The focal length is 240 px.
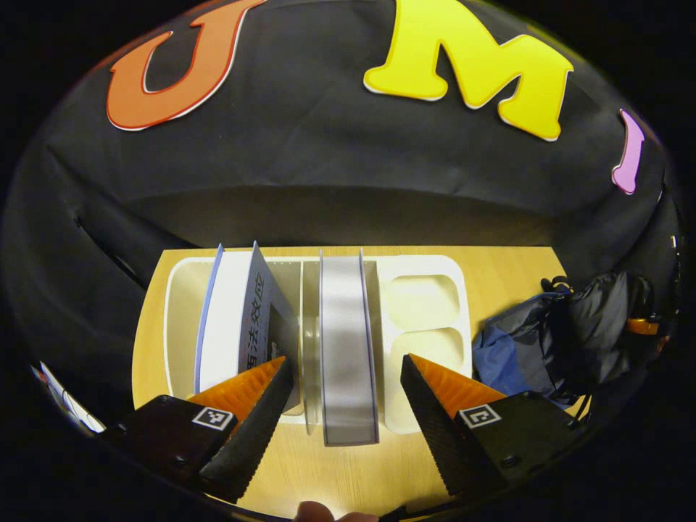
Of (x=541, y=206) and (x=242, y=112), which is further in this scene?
(x=541, y=206)

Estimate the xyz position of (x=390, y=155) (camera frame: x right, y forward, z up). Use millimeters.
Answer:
(62, 303, 178)

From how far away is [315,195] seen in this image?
36.5cm

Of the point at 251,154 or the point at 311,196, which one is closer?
the point at 251,154

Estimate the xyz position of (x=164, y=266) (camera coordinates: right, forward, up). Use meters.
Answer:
(-0.413, 0.397, -0.012)

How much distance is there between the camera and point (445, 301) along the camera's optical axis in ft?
0.65

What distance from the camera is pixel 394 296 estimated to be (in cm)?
20.4

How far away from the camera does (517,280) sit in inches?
16.46

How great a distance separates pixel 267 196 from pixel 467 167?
33.8cm

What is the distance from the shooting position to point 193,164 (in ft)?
0.93

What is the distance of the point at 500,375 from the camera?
0.27 metres

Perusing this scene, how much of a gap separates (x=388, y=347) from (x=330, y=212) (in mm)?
294

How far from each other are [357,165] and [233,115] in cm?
20.9

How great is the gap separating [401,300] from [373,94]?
11.25 inches

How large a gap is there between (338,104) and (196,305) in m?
0.37

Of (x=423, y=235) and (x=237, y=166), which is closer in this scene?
(x=237, y=166)

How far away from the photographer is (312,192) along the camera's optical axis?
360 mm

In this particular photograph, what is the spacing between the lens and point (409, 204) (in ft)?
1.26

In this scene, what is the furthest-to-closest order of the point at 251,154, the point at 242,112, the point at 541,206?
the point at 541,206 → the point at 251,154 → the point at 242,112

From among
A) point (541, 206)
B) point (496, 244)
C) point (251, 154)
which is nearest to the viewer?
point (251, 154)

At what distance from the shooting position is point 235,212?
0.39 m

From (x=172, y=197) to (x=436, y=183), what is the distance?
483 mm

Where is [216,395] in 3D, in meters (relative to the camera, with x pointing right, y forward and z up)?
(-0.066, 0.082, -0.076)
